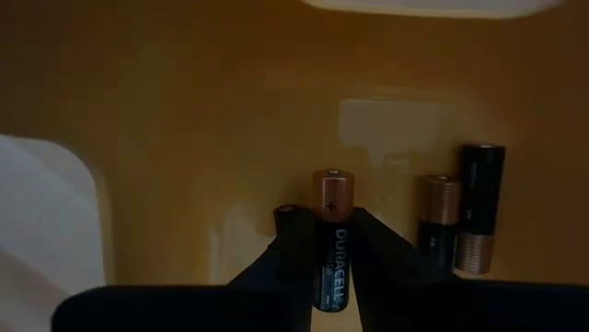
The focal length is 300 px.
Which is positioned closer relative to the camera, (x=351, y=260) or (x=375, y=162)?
(x=351, y=260)

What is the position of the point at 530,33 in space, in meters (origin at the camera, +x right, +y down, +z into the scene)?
(0.087, -0.050, 0.111)

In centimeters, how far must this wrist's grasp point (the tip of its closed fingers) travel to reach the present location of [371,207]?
2.4

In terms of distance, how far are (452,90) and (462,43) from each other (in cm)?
1.7

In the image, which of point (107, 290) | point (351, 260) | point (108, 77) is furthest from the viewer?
point (108, 77)

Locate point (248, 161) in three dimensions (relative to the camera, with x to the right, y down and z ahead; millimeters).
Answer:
(-19, -3, 120)

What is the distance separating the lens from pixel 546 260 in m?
0.124

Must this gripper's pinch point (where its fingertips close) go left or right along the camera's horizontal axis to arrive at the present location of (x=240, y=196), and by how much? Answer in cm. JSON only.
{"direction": "left", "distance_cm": 3.3}

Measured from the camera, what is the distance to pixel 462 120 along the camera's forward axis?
0.383 ft

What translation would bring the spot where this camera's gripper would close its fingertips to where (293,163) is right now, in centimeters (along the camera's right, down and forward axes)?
(-1.2, -2.0, 1.0)

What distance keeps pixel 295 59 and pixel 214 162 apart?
51 millimetres

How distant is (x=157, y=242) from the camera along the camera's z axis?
4.97 inches

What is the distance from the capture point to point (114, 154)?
0.120 meters

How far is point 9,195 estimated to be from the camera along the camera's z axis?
12.3 cm

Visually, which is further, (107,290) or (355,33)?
(355,33)

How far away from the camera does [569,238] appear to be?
0.124 m

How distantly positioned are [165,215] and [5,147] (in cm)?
6.9

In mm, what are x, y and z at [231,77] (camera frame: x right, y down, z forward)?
(-25, -34, 115)

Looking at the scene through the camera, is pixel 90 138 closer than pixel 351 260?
No

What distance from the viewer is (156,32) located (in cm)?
11.2

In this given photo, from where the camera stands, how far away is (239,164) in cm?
12.0

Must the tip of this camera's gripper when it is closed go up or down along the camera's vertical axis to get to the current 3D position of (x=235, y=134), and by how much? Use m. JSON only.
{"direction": "up", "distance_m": 0.032}

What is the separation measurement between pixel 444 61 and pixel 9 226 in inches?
7.46

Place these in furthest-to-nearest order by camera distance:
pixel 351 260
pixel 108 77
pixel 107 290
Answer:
1. pixel 108 77
2. pixel 351 260
3. pixel 107 290

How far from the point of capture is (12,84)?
11.6 cm

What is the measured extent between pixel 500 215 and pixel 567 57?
6.4 cm

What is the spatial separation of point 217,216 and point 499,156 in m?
0.112
